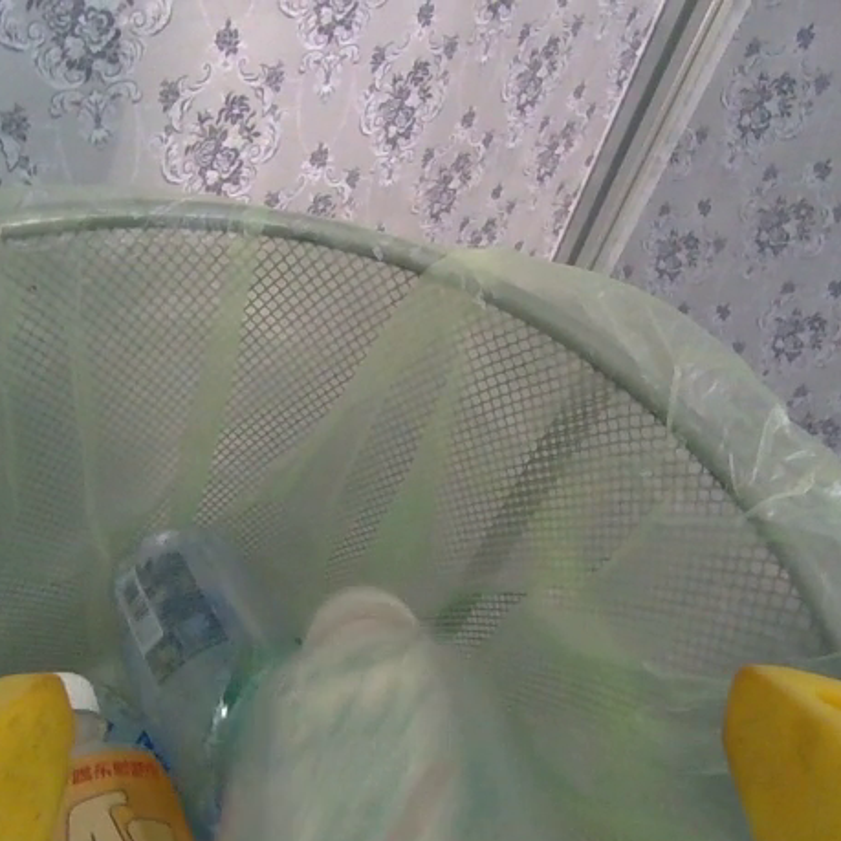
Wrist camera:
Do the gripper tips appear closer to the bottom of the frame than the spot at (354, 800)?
no
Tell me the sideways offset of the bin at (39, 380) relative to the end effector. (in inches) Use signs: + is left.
+4.1
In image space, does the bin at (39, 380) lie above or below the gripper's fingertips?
above
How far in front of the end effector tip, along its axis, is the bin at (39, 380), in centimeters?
12.7
